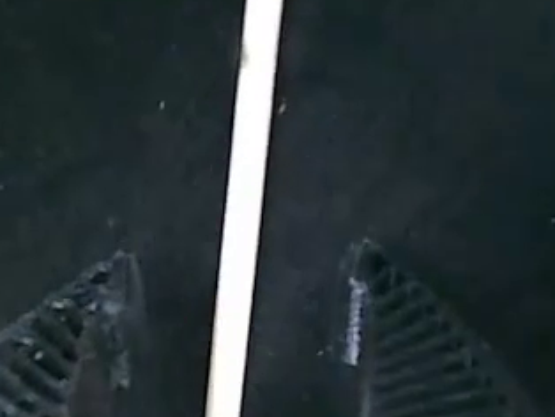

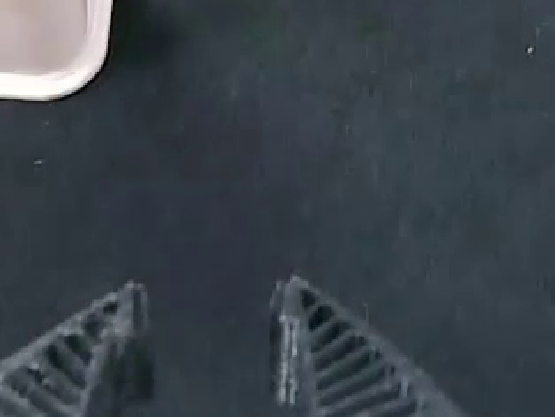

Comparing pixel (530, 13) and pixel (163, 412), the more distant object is pixel (530, 13).
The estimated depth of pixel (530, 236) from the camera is 8.2 inches.
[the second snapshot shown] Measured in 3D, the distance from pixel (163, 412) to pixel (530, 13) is 5.8 inches.
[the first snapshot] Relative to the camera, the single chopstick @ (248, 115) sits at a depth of 5.7 inches.
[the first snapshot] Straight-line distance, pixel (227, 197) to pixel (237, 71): 0.9 inches.
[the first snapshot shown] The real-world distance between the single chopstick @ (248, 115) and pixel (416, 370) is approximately 2.3 inches.
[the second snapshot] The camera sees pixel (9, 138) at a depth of 8.2 inches.
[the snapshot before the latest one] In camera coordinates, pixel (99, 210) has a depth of 5.9 inches.
